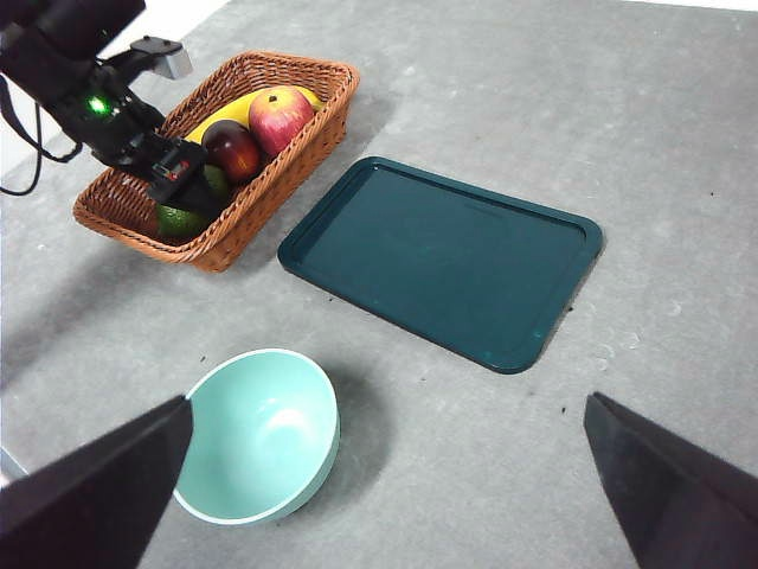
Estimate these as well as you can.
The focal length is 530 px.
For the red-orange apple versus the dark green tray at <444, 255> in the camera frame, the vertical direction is up.
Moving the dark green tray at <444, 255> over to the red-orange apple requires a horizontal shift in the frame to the left.
